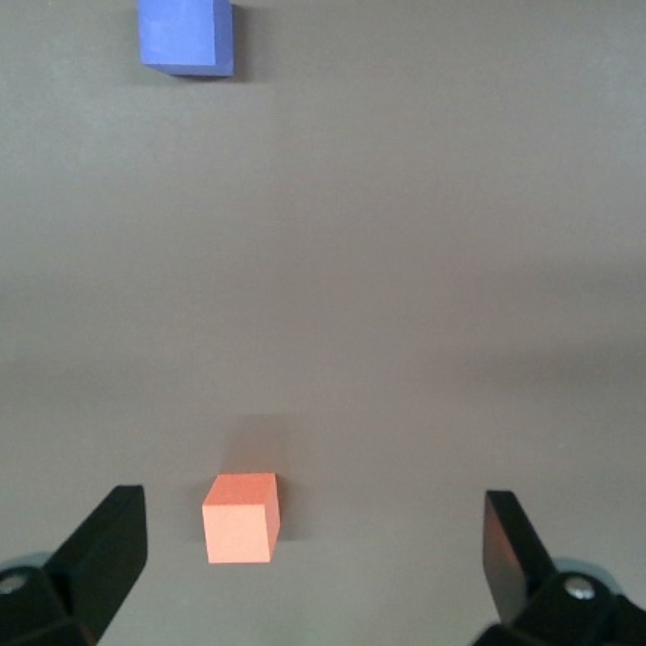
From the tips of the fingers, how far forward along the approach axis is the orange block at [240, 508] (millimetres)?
361 mm
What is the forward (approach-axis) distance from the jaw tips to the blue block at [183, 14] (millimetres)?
312 mm
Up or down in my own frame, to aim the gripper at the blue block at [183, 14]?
up
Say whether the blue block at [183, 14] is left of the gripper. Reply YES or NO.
YES
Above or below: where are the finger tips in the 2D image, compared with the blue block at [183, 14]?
below
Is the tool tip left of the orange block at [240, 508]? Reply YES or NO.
NO
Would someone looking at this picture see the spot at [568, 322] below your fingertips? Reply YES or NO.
NO
